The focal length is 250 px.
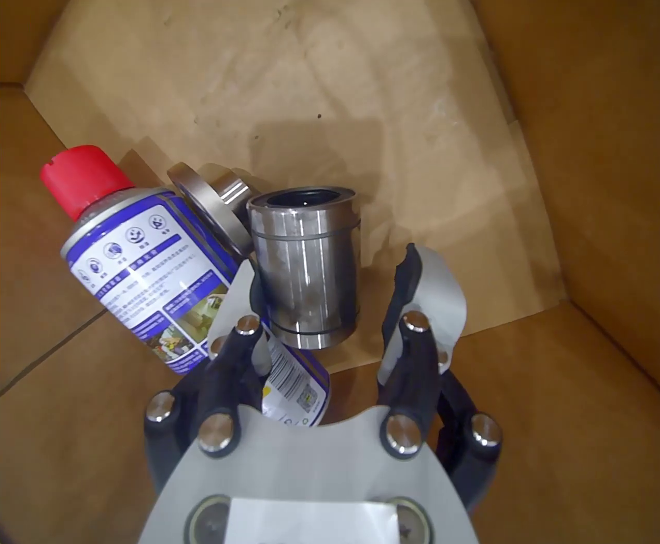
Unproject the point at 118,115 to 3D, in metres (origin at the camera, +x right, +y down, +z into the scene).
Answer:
(-0.119, -0.088, 0.125)

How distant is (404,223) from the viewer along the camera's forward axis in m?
0.137

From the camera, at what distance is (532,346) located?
140mm

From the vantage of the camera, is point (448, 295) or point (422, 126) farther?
point (422, 126)

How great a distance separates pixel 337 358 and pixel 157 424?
139 mm

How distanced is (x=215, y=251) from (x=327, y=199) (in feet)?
0.213

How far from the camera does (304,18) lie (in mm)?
97

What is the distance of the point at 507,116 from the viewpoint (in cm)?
10.7

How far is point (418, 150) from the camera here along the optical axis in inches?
4.65

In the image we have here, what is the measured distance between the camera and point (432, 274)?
0.311 ft

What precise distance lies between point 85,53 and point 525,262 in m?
0.269

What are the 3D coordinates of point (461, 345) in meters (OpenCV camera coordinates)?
(0.087, 0.050, 0.165)

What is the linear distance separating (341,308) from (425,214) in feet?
0.232

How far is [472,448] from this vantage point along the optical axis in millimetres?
65

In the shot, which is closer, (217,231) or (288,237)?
(288,237)

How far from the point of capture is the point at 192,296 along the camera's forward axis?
4.42 inches
